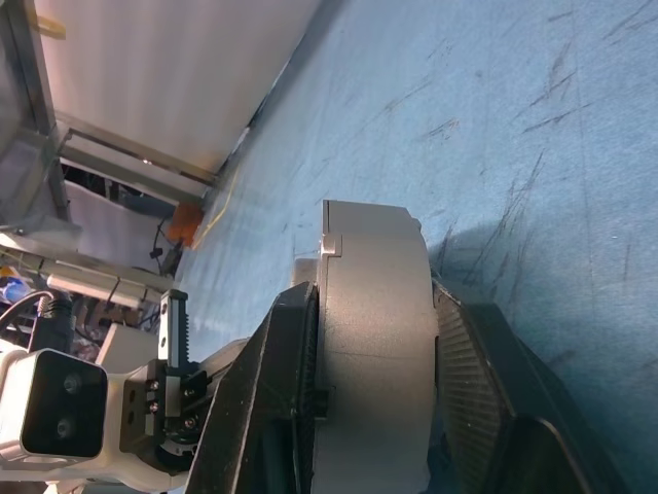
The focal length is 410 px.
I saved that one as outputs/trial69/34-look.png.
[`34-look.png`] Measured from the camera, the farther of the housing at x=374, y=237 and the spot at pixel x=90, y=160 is the spot at pixel x=90, y=160.
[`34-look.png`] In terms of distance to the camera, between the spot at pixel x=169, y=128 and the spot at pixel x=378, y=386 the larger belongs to the spot at pixel x=169, y=128.
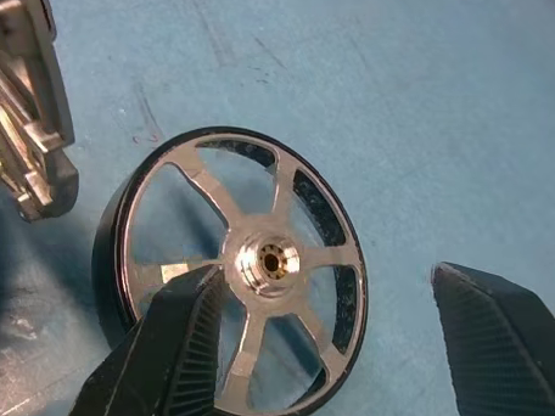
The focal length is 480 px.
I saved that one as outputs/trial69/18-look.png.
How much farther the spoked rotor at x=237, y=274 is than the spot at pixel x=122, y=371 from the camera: 65 mm.
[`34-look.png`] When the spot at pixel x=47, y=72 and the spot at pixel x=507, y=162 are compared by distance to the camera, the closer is the spot at pixel x=507, y=162.
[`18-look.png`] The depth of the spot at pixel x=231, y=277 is 131 mm.
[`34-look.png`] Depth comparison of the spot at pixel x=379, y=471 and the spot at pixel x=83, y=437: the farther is the spot at pixel x=83, y=437.
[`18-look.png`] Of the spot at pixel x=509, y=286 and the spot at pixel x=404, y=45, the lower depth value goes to the spot at pixel x=509, y=286.
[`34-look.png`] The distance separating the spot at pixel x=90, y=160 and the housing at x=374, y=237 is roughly 1055 mm.
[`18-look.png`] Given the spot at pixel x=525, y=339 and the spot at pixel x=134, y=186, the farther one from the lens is the spot at pixel x=134, y=186.
